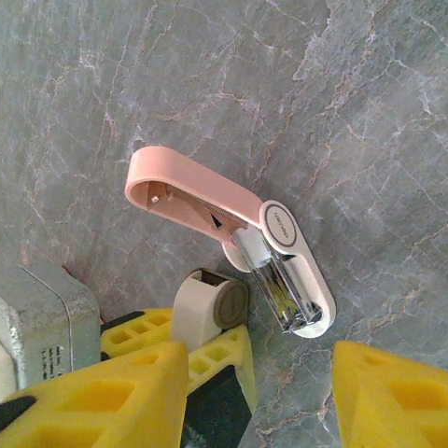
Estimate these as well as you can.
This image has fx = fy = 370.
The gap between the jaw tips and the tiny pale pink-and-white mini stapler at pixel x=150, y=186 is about 7.6 centimetres.
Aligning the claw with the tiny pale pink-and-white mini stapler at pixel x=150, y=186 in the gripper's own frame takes 4.1 centimetres left and 2.5 centimetres up.
